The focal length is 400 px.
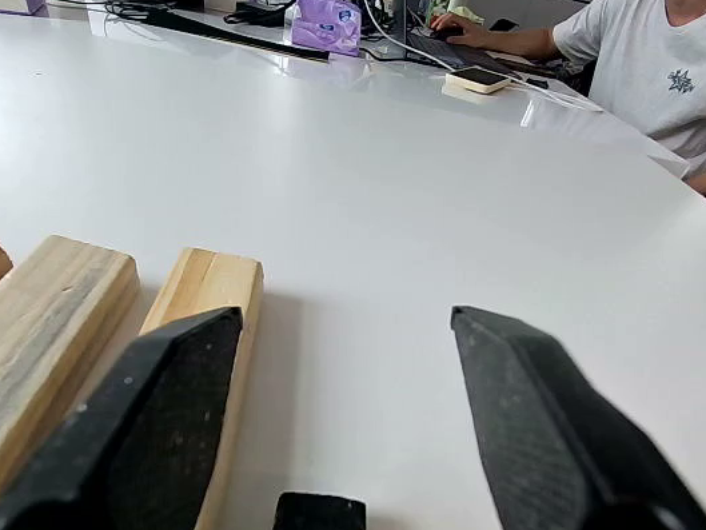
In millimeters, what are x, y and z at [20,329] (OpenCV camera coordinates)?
(-98, 19, 121)

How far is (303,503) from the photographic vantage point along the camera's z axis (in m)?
0.100

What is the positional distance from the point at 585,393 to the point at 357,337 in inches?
4.76

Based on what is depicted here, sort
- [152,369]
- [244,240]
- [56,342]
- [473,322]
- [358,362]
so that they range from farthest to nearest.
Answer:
[244,240] > [358,362] > [56,342] > [473,322] > [152,369]

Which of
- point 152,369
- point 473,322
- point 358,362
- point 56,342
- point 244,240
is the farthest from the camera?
point 244,240

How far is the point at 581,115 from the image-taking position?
752 millimetres

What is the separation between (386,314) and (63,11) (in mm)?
678

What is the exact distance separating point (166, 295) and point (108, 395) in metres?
0.091

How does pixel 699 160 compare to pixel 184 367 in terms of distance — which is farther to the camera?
pixel 699 160

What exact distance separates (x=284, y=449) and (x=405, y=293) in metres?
0.103

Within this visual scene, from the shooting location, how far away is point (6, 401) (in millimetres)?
101

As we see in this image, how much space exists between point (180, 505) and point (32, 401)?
66mm

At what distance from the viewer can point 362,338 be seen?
0.571ft

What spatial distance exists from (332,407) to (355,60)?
655 mm

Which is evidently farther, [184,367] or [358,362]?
[358,362]

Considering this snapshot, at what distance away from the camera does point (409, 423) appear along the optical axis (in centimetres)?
14.3

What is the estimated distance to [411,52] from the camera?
2.666 feet

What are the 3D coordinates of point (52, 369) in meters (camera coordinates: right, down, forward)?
(-0.084, 0.029, 0.115)

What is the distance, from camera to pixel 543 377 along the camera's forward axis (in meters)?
0.061

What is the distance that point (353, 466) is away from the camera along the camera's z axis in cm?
12.7

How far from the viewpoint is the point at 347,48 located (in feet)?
2.246

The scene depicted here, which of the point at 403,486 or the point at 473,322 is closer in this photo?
the point at 473,322

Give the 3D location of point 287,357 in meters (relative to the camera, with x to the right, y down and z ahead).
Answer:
(-0.026, 0.037, 0.158)
